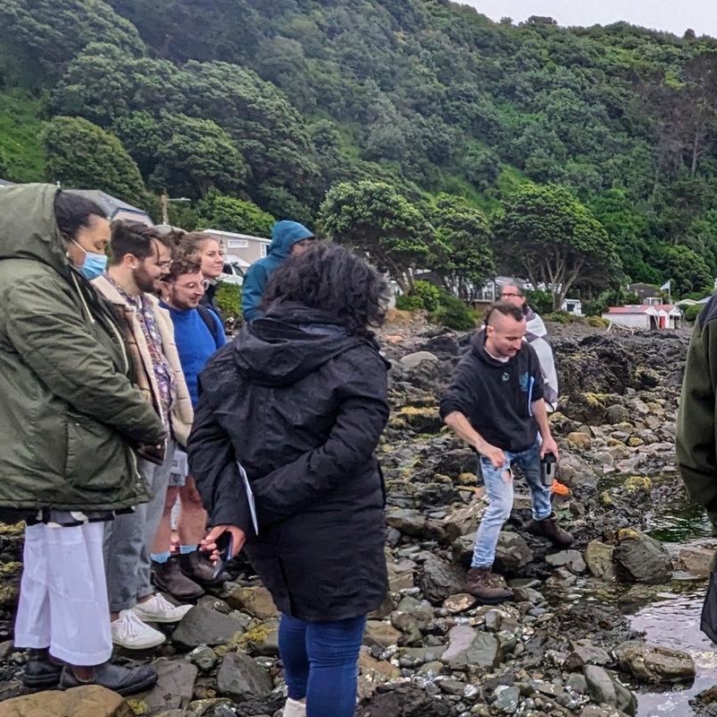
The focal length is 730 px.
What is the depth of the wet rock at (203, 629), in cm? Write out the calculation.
Opposite edges: (171, 636), (243, 628)
Real size: about 40.7 cm
Size in pixels = sqrt((243 - 171)^2 + (636 - 628)^2) = 72 px
Depth = focal length * real size / size in pixels = 730 * 40.7 / 72 = 412.7 cm
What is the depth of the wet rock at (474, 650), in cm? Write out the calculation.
Opposite edges: (441, 655), (501, 655)
Real size: about 34.8 cm
Size in pixels = 501 - 441 = 60 px
Depth = focal length * real size / size in pixels = 730 * 34.8 / 60 = 423.4 cm
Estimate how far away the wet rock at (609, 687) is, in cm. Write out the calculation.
Opposite edges: (583, 668), (635, 713)
Real size: about 36.7 cm
Size in pixels = sqrt((635 - 583)^2 + (713 - 668)^2) = 69 px
Depth = focal length * real size / size in pixels = 730 * 36.7 / 69 = 388.3 cm
